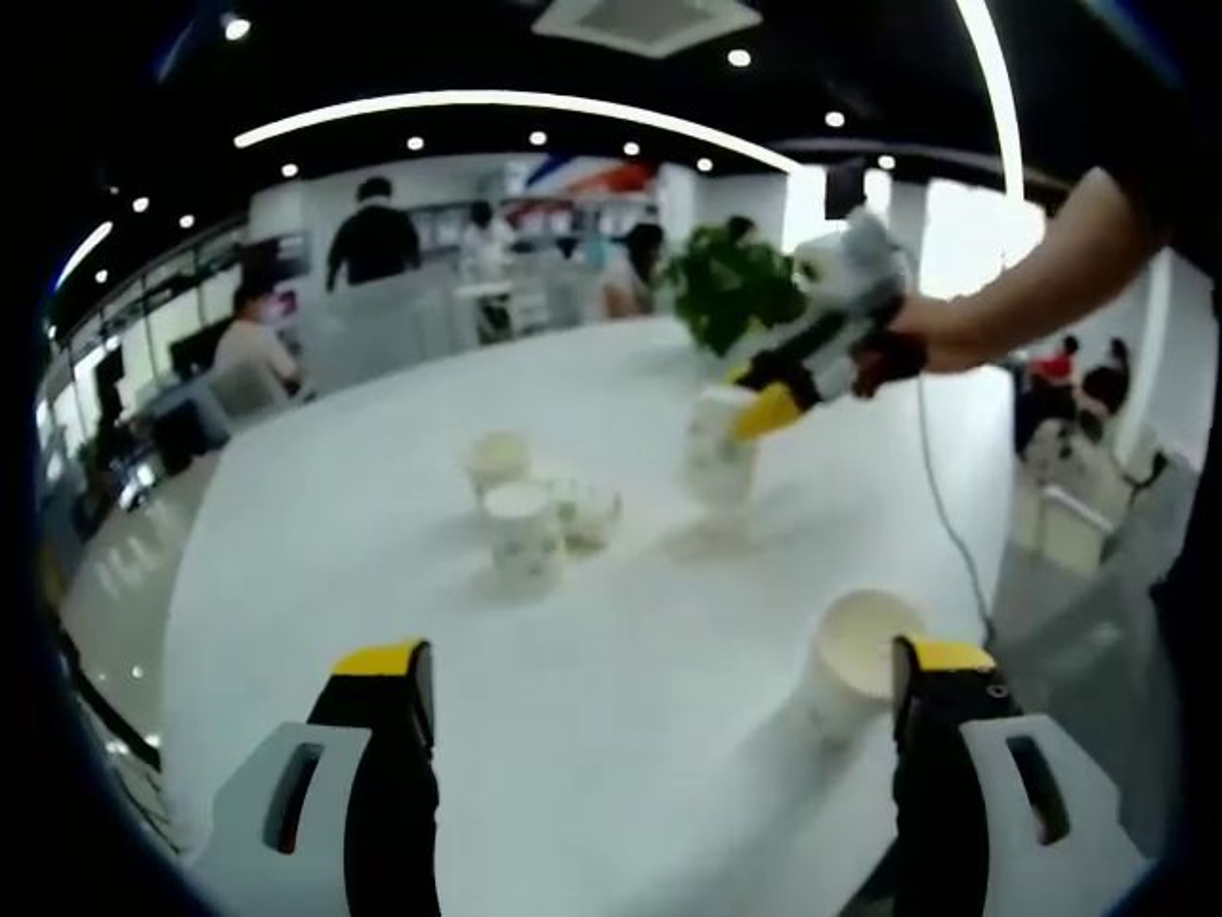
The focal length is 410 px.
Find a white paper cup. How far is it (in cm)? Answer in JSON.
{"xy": [520, 511], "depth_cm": 29.1}
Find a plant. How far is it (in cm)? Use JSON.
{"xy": [732, 285], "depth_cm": 63.9}
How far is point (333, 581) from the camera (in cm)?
30.3
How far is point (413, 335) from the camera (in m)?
0.909
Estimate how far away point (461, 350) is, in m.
1.016
